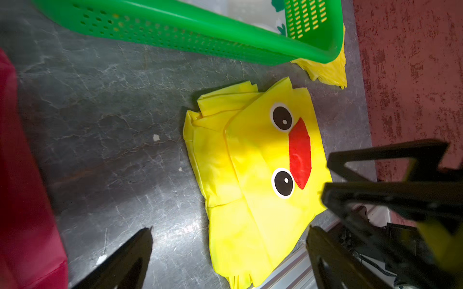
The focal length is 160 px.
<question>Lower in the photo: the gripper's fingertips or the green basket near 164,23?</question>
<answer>the gripper's fingertips</answer>
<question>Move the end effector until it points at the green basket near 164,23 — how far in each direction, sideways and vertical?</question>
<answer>left: 4.2 cm, up: 10.5 cm</answer>
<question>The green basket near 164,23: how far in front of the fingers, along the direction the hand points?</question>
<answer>6.4 cm</answer>
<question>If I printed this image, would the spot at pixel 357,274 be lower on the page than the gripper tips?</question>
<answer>yes</answer>
